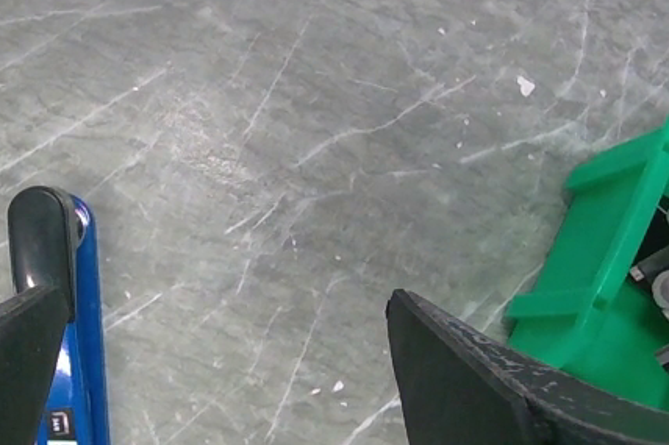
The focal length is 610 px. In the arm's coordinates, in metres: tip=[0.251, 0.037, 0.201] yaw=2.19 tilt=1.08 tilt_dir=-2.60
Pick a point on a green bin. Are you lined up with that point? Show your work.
Green bin: pixel (585, 320)
Going straight down, the gripper lands at: (204, 335)
Gap right in the image ≈ 0.171 m
Gap up in the image ≈ 0.006 m
Image right, in the arm's axes = (cos(yaw), sin(yaw)) = (cos(2.19), sin(2.19)) = (-0.580, 0.814)
Image up, in the arm's axes = (-sin(yaw), cos(yaw)) = (-0.814, -0.580)
Move = gap right * image right + gap up * image up = 0.171 * (-0.580, 0.814) + 0.006 * (-0.814, -0.580) = (-0.104, 0.136) m
Target = tip + move = (0.251, 0.037) + (-0.104, 0.136) = (0.147, 0.173) m
Distance to move = sqrt((-0.104)^2 + 0.136^2) = 0.171 m
Lined up (within 0.02 m)? 0.171 >= 0.02, so no
